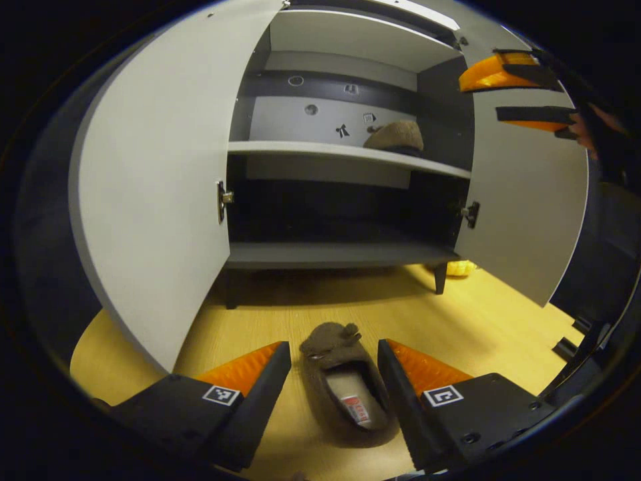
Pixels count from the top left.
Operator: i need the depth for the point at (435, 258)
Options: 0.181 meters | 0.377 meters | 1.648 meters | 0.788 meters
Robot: 0.377 meters
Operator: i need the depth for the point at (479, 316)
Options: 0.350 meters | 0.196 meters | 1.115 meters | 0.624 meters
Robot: 0.350 meters
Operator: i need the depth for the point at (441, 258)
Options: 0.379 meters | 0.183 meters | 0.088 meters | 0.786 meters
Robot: 0.379 meters
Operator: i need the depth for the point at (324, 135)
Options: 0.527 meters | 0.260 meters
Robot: 0.527 meters
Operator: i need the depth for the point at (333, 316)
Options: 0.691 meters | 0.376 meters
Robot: 0.376 meters
